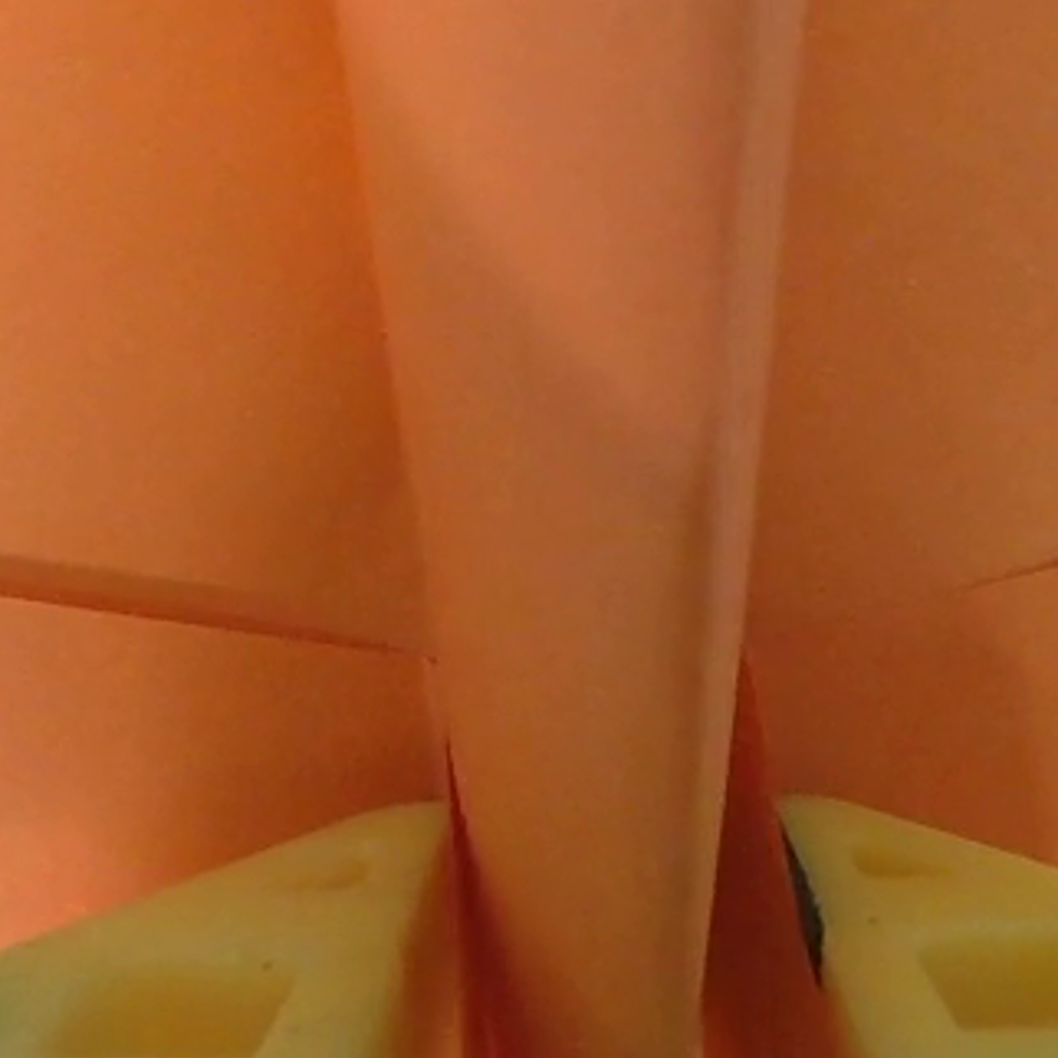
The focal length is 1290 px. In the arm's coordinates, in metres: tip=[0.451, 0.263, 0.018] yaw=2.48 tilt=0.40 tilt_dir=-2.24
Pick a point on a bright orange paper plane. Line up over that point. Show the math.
Bright orange paper plane: at (60, 238)
Spot straight below the gripper: (610, 855)
Error right in the picture ≈ -0.034 m
Error up in the picture ≈ 0.046 m
Picture right, in the arm's axes = (cos(yaw), sin(yaw)) = (cos(2.48), sin(2.48)) = (-0.789, 0.614)
Picture up, in the arm's axes = (-sin(yaw), cos(yaw)) = (-0.614, -0.789)
Move = error right · picture right + error up · picture up = -0.034 · (-0.789, 0.614) + 0.046 · (-0.614, -0.789) = (-0.001, -0.057) m
New position = tip + move = (0.451, 0.263) + (-0.001, -0.057) = (0.450, 0.206) m
Length of the move = √((-0.001)² + (-0.057)²) = 0.057 m
Lined up before moving (within 0.02 m)? 0.057 ≥ 0.02, so no
